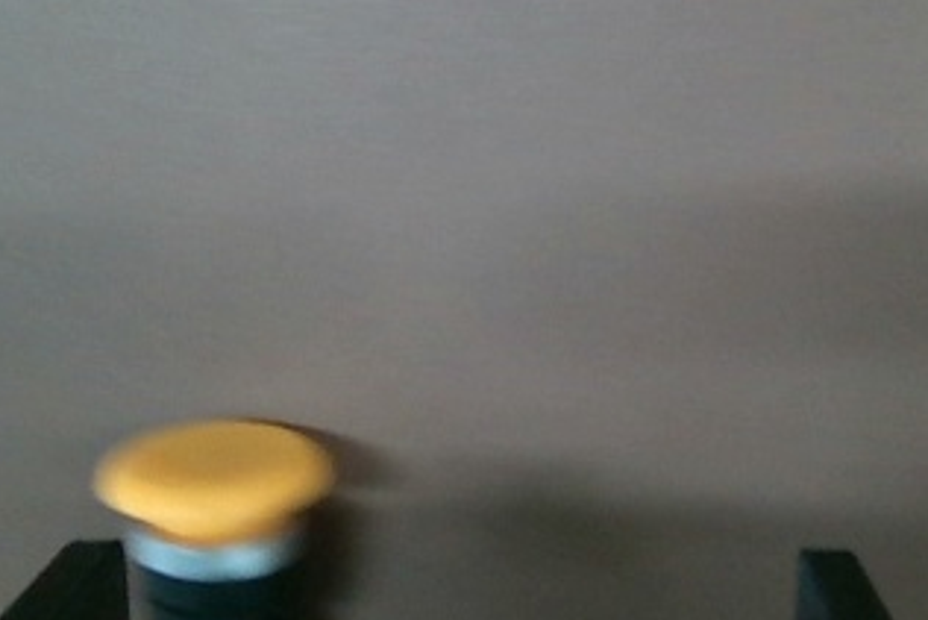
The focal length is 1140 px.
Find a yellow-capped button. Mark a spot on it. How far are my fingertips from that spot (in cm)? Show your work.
Where the fingertips would meet: at (473, 574), depth ≈ 16.4 cm
Yellow-capped button: at (209, 480), depth ≈ 20.4 cm
Forward = object depth - fingertip depth = 20.4 - 16.4 = 4.0 cm
Right of the fingertips ≈ -5.0 cm
Down from the fingertips ≈ -0.2 cm
Distance = sqrt(forward^2 + right^2 + down^2) = sqrt(4.0^2 + (-5.0)^2 + (-0.2)^2) = 6.4 cm
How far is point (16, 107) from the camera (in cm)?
23.4
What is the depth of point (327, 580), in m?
0.228
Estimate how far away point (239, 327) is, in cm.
22.8
